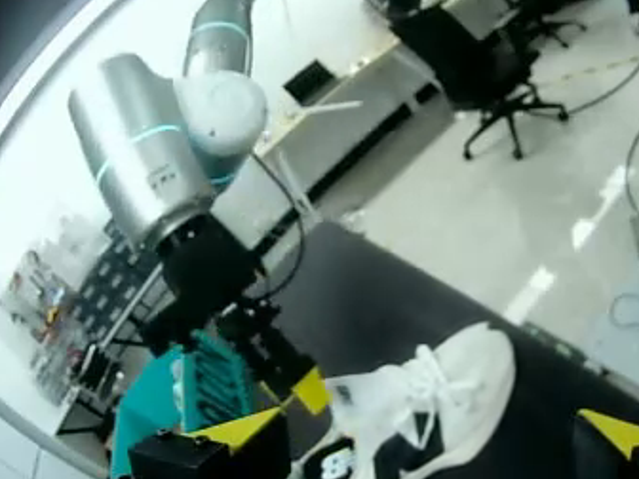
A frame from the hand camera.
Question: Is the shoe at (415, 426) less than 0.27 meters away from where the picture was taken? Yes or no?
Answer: No.

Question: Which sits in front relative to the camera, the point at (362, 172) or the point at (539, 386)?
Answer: point at (539, 386)

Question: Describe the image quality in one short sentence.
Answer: The image is somewhat blurry and tilted, with bright, washed-out areas in the background.

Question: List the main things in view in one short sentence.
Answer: A silver robot arm, white footwear on a dark surface, a teal container, an office chair and desks are in view.

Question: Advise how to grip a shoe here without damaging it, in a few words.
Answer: Pinch the upper gently, without crushing it.

